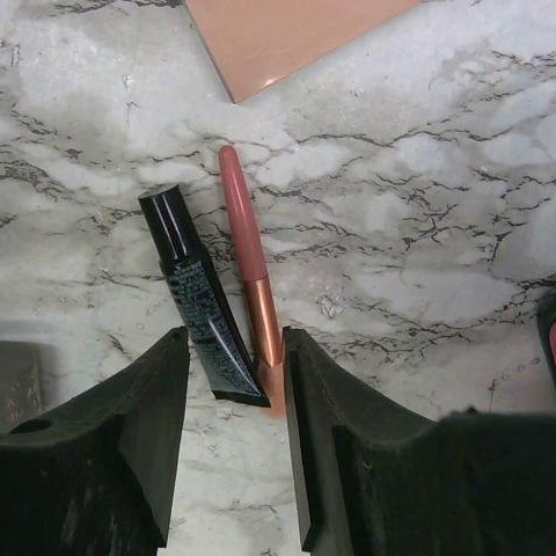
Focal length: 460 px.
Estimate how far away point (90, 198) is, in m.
0.167
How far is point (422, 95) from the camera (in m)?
0.168
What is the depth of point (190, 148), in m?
0.165
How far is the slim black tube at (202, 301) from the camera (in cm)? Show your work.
Real size: about 1.8 cm
Edges: (179, 311), (223, 293)
Size in the image = sqrt((223 - 179)^2 + (311 - 293)^2) = 48 px
Distance = focal length * real size / size in the image = 460 * 1.8 / 48 = 17.2 cm
